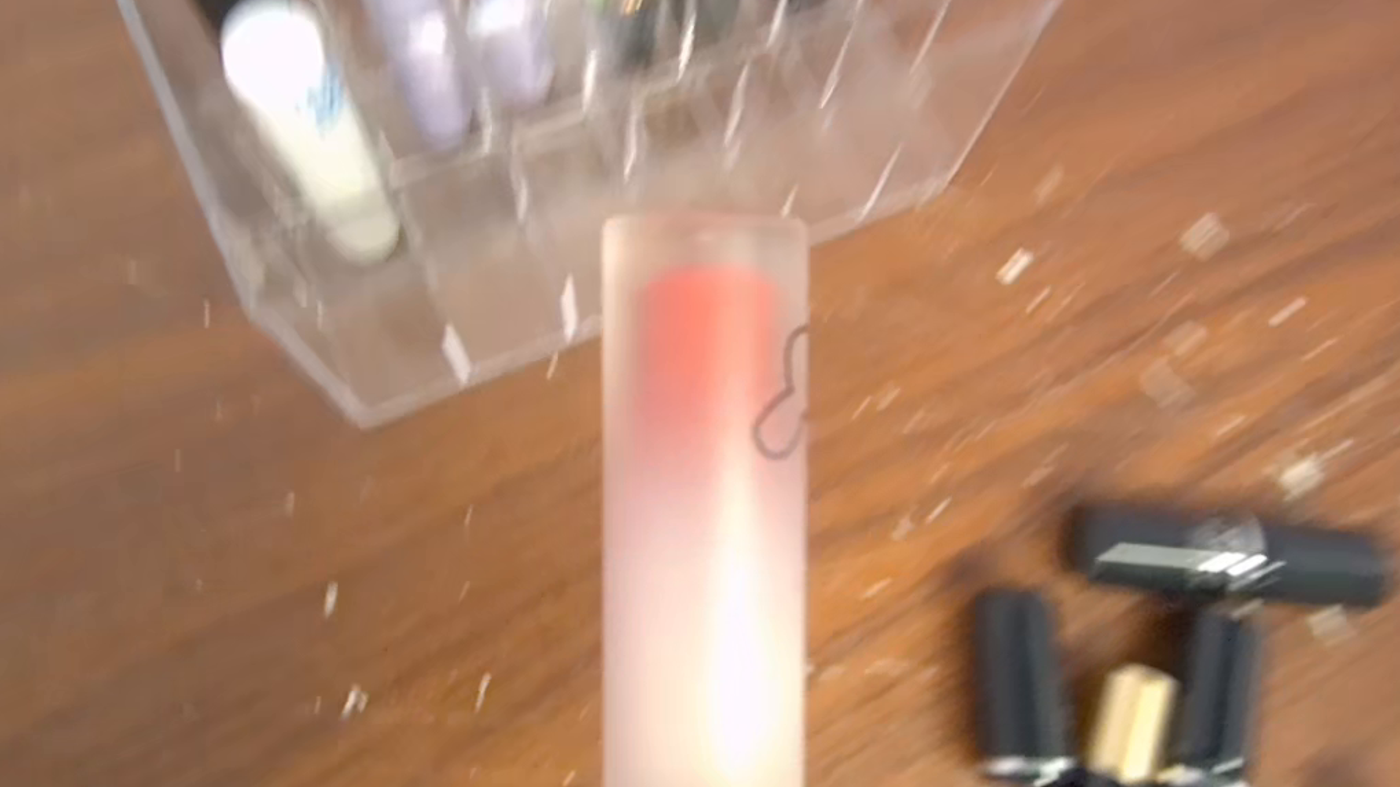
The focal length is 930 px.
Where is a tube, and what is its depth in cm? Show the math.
Position in the image: (731, 371)
Opposite edges: (603, 677), (803, 677)
Apparent size = 803 - 603 = 200 px
True size ~ 1.7 cm
Depth = focal length * true size / apparent size = 930 * 1.7 / 200 = 7.9 cm
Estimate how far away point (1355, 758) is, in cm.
23.7
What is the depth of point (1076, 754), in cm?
22.8
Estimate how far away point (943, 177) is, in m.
0.27
